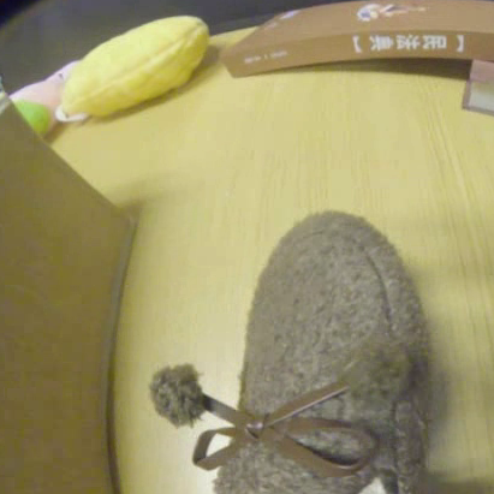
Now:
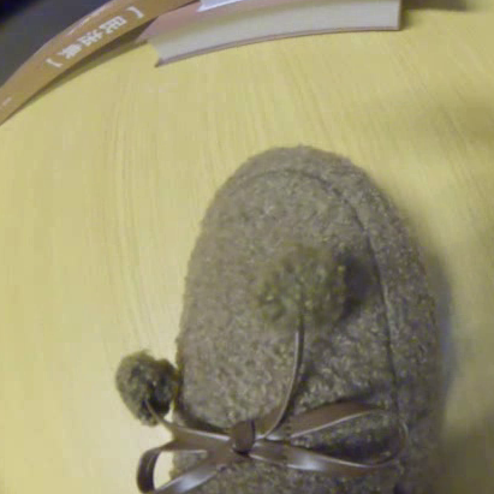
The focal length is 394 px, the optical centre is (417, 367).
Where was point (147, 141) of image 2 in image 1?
[485, 175]
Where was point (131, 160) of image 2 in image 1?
[473, 184]
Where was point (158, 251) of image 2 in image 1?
out of view
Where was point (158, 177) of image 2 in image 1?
out of view
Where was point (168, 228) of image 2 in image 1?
out of view
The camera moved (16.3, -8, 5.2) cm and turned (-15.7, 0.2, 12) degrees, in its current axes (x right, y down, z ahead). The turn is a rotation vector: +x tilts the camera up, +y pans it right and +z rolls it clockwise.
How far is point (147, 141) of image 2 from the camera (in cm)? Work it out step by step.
Match in image 1: (485, 175)
Lens distortion: too large to triangulate
Depth: about 14.7 cm
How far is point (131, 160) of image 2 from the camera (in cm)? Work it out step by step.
Match in image 1: (473, 184)
Lens distortion: too large to triangulate
Depth: about 14.7 cm
